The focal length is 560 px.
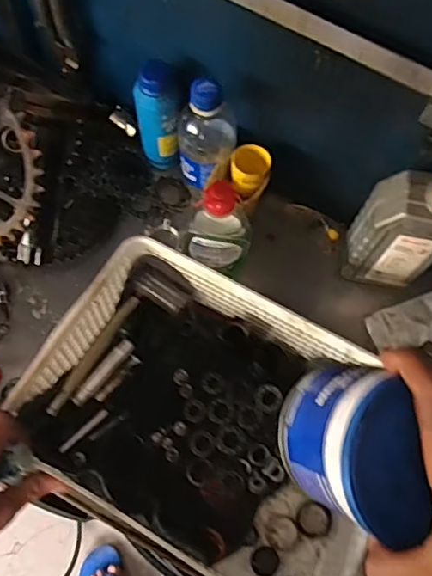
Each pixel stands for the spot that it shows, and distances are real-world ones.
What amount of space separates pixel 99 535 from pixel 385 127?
1129mm

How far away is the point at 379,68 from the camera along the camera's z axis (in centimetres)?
45.4

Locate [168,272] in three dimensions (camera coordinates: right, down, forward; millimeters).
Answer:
(-50, -17, 588)

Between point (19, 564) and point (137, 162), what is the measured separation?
104.9cm

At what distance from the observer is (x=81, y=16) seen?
601mm

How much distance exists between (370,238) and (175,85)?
0.249 m

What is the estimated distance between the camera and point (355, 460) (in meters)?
0.309

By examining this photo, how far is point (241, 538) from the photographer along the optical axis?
52.5cm

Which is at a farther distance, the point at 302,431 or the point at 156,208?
the point at 156,208

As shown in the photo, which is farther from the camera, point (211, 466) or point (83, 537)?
point (83, 537)

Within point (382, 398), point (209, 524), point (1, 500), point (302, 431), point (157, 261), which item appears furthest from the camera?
point (157, 261)

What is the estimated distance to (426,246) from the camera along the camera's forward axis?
0.552 metres

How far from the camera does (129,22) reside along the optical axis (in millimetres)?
590

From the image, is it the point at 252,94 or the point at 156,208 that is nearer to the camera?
the point at 252,94

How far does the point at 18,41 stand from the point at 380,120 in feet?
1.397

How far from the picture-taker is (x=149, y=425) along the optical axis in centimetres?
56.5

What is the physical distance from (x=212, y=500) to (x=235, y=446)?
5.7 centimetres

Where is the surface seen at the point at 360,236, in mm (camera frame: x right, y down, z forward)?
(148, -52, 579)

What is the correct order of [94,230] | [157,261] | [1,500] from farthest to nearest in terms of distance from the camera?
[94,230] → [157,261] → [1,500]

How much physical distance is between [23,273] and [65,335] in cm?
14.6

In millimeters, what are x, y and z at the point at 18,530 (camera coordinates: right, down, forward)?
(-469, 574, 1295)

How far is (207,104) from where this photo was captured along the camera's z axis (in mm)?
543

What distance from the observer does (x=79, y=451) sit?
1.780 feet
